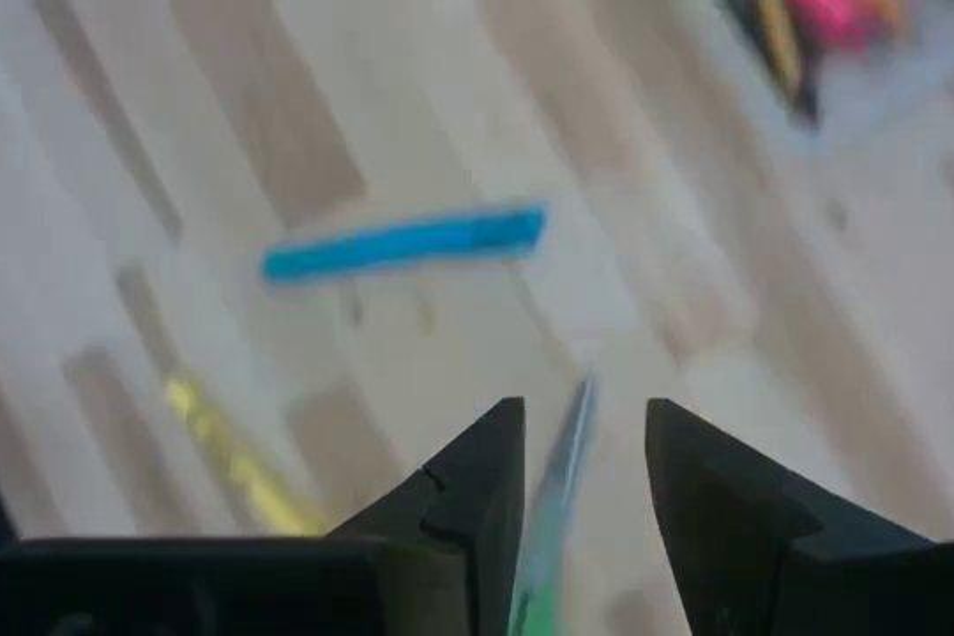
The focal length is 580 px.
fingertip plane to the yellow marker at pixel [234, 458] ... 13.5 centimetres
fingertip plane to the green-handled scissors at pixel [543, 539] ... 12.0 centimetres
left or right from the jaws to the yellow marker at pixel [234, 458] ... left
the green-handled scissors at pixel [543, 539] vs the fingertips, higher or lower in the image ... lower
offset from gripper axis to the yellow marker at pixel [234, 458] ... 15.1 centimetres left / 10.1 centimetres down
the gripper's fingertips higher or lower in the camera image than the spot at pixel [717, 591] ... higher
